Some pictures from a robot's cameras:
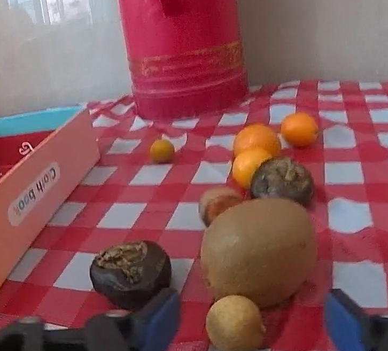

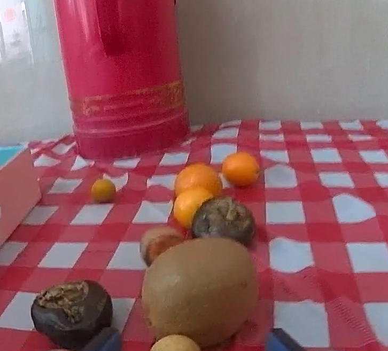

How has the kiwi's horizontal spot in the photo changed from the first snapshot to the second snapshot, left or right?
left

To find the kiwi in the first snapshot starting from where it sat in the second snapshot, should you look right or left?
right

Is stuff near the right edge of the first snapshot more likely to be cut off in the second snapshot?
no

